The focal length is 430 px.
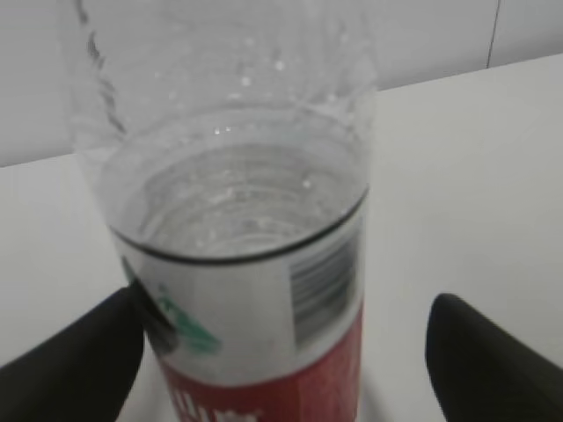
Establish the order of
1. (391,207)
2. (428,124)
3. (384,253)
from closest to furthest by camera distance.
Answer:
1. (384,253)
2. (391,207)
3. (428,124)

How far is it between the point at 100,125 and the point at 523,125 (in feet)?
1.176

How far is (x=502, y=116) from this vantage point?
1.215 feet

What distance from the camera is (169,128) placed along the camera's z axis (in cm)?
40.6

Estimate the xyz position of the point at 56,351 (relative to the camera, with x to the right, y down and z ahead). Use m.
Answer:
(-0.044, 0.030, 0.085)

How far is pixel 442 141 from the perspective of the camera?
34.3cm

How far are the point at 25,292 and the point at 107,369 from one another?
6.99 inches

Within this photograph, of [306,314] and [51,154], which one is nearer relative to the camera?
[306,314]

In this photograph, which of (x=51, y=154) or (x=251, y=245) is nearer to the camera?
(x=251, y=245)

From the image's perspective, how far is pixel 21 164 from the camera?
370mm

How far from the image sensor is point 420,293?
0.219 m

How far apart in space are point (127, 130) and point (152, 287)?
34.2cm

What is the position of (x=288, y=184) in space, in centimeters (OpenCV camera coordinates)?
(0.5, -0.9, 31.3)

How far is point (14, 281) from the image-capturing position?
249 mm

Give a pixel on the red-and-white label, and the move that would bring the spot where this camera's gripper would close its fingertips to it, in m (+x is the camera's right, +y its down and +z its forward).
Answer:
(263, 335), offset (-0.006, -0.008, -0.034)

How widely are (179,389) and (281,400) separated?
2.5 cm

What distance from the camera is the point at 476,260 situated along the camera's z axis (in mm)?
235

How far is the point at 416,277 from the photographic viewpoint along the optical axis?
0.228 meters
